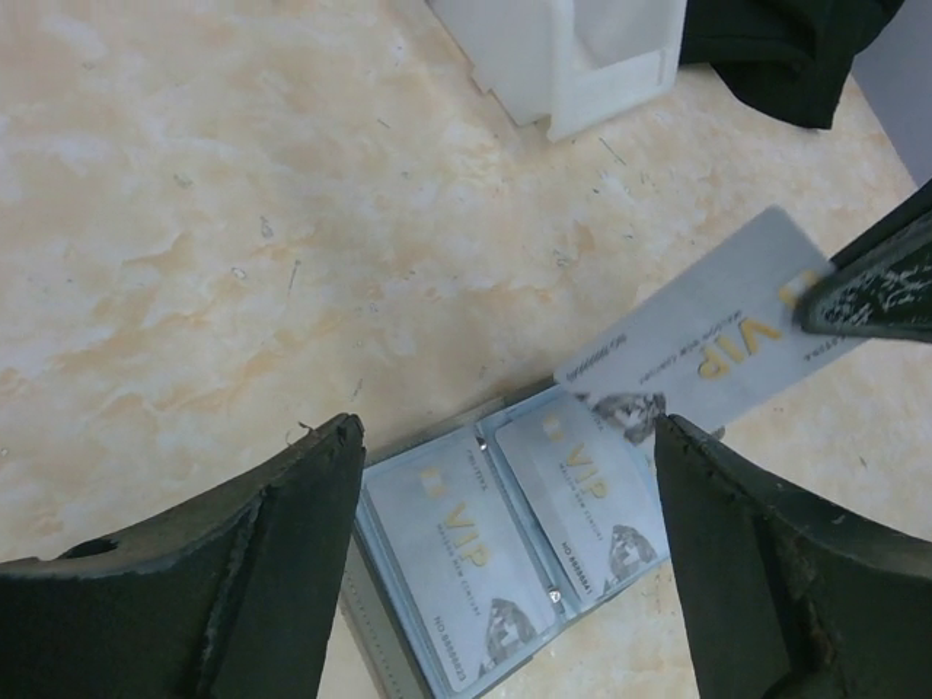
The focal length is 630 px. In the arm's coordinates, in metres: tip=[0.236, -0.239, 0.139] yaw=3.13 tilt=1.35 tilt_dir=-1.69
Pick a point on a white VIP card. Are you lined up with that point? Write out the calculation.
White VIP card: at (439, 503)
Where the gripper would land, going straight down: (378, 516)
Offset right in the image: about 0.024 m
Offset up in the image: about 0.008 m
Image right, in the arm's axes = (cos(yaw), sin(yaw)) = (cos(3.13), sin(3.13)) = (-1.000, 0.012)
Image up, in the arm's axes = (-sin(yaw), cos(yaw)) = (-0.012, -1.000)
Move = offset right * image right + offset up * image up = 0.024 * (-1.000, 0.012) + 0.008 * (-0.012, -1.000) = (-0.024, -0.008) m
New position = tip + move = (0.236, -0.239) + (-0.024, -0.008) = (0.212, -0.247) m
Length of the move = sqrt((-0.024)^2 + (-0.008)^2) = 0.025 m
Lined up (within 0.02 m)? 0.025 >= 0.02, so no
